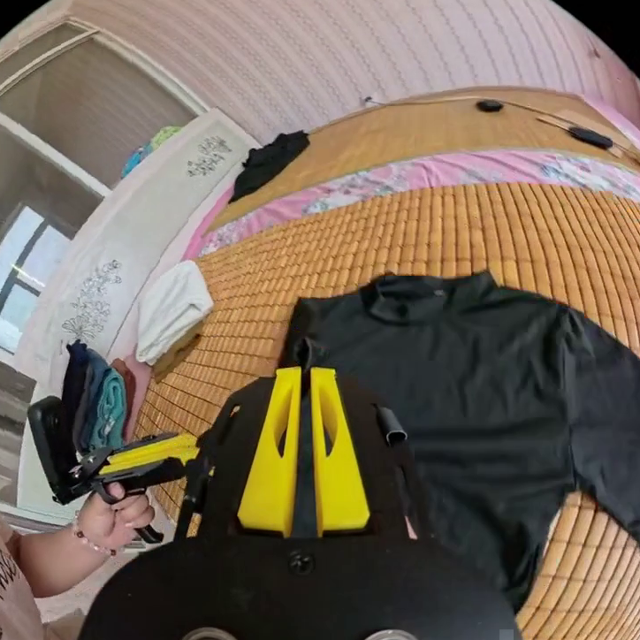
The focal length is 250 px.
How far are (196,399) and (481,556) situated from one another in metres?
0.66

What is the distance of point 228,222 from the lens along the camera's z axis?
122.0 centimetres

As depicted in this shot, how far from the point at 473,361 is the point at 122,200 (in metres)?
1.68

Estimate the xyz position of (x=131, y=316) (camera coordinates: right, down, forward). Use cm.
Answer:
(-98.9, -6.1, 110.3)

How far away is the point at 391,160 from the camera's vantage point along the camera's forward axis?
0.74m

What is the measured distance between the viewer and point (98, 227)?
982 millimetres

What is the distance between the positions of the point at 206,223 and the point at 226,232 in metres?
0.38

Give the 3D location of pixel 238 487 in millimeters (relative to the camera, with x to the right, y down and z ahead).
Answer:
(-23, 46, 56)

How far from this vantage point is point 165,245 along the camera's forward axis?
1.25 metres

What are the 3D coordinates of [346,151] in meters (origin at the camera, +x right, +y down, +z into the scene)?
(0.121, -0.728, 0.965)

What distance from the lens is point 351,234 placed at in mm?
608

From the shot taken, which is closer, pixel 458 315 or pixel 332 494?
pixel 332 494

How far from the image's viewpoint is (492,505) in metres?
0.19

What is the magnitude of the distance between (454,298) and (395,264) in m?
0.15

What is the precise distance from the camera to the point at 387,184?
0.66m

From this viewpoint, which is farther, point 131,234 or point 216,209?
point 216,209

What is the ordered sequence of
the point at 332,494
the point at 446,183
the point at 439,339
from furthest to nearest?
the point at 446,183 → the point at 439,339 → the point at 332,494

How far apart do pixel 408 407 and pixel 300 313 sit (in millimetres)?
287

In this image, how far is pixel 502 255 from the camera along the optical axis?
0.37 m

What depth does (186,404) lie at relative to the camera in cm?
58.7

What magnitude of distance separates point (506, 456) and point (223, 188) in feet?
6.04

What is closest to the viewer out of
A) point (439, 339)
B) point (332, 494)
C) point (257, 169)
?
point (332, 494)

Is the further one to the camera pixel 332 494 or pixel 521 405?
pixel 521 405
